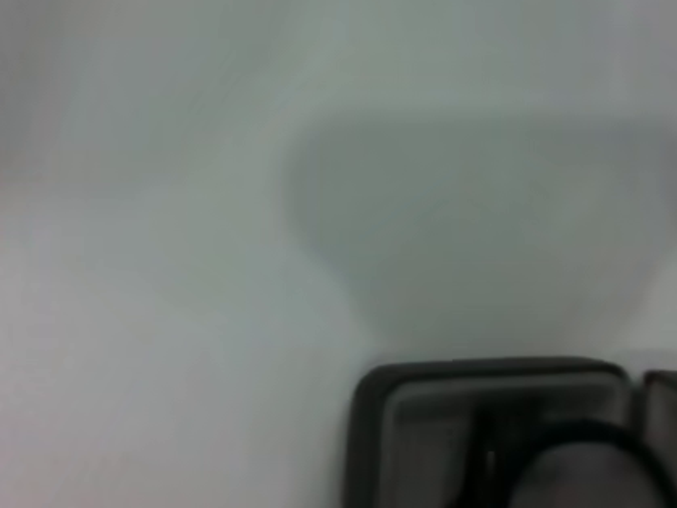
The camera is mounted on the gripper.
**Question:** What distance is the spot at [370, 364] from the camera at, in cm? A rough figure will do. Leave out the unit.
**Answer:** 20

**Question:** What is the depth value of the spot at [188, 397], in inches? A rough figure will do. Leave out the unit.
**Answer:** 8

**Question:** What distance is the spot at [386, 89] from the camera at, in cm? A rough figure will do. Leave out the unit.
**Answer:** 20

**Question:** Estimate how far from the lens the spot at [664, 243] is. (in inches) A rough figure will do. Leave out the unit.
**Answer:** 9

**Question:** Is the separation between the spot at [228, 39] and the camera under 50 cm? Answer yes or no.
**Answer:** yes

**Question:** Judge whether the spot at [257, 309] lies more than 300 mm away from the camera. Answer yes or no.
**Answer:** no

